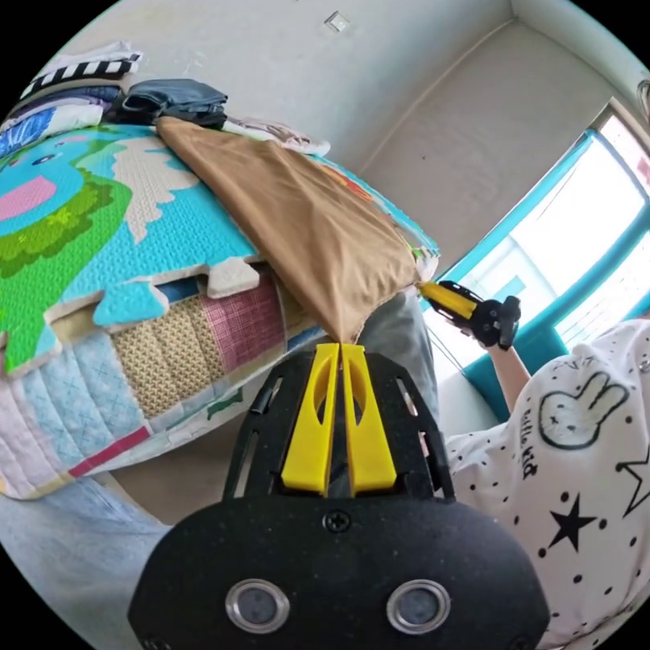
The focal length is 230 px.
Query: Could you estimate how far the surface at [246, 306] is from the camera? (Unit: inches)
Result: 8.7 inches
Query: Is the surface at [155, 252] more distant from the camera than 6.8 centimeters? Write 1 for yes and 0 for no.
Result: 1
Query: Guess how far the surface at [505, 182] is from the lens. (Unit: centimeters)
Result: 121.4 centimeters
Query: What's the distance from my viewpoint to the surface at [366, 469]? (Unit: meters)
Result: 0.060 meters
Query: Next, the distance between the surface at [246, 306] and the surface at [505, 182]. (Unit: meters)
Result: 2.077 meters
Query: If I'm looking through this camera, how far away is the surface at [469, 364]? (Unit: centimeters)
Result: 196.1 centimeters
